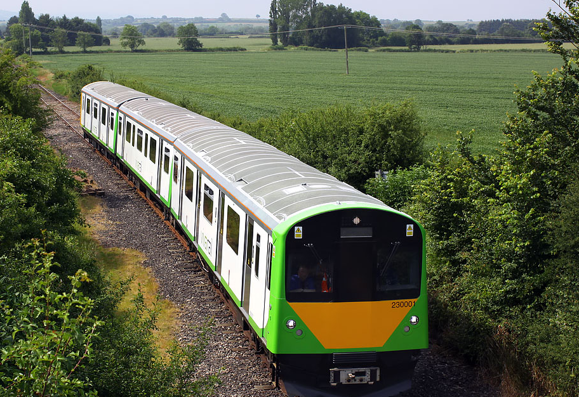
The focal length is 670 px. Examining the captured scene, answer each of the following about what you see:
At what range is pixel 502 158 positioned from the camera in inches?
536

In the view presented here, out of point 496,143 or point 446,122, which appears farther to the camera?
point 446,122

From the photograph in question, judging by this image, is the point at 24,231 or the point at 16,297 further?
the point at 24,231

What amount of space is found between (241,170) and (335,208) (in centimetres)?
367

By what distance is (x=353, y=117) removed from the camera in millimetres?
22310

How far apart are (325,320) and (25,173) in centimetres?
716

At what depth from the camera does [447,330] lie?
1203cm

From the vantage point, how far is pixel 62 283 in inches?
391

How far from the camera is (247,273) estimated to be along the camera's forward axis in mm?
10324

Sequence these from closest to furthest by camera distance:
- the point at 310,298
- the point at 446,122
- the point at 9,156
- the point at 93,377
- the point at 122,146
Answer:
the point at 93,377 < the point at 310,298 < the point at 9,156 < the point at 122,146 < the point at 446,122

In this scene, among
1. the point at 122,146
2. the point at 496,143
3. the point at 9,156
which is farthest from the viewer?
the point at 496,143

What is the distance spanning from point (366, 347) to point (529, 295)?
4.11 metres

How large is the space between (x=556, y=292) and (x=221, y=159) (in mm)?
6508

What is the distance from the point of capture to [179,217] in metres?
15.8

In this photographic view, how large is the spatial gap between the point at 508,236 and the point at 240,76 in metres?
65.3

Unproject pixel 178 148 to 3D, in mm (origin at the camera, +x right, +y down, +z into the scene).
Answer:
(-2642, -1203, 15902)

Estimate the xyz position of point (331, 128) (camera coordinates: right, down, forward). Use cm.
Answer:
(135, -228, 2194)

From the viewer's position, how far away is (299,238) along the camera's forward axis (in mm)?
8766

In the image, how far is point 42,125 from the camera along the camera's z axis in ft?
90.4

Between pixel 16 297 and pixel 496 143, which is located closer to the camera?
pixel 16 297

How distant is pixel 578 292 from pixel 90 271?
26.0 feet

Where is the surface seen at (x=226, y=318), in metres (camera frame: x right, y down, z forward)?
(-1.19, 2.26, 12.50)

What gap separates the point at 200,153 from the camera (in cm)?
1441
